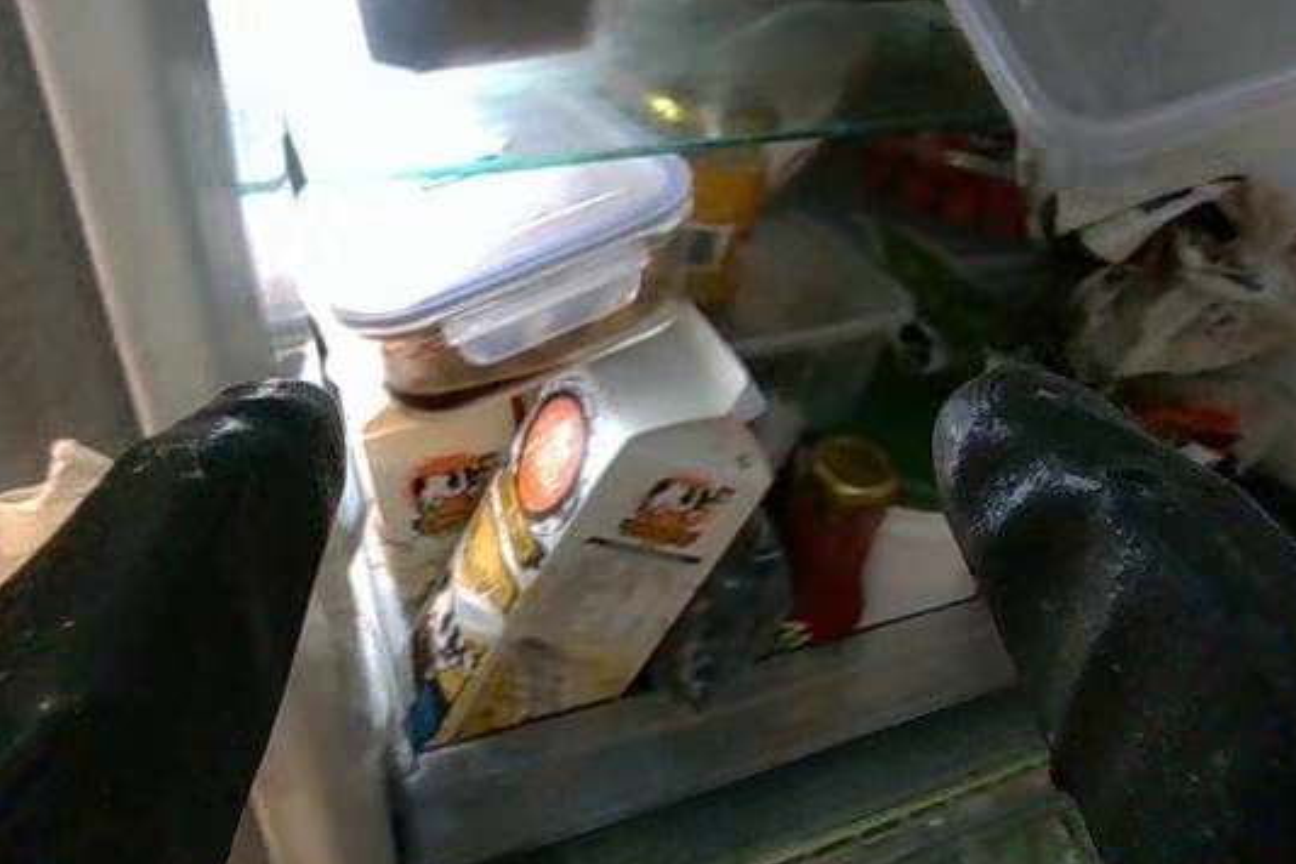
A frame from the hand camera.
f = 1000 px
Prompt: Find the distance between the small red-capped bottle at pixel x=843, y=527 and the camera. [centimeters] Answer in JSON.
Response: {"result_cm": 41.7}

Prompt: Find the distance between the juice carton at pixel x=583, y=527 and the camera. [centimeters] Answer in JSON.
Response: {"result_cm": 35.2}

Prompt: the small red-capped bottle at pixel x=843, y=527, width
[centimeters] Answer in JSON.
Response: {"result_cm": 4.3}

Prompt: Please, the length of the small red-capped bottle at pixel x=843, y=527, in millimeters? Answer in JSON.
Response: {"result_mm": 88}

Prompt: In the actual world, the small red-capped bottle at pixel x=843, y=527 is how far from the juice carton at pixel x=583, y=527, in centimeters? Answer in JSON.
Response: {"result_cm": 12.8}

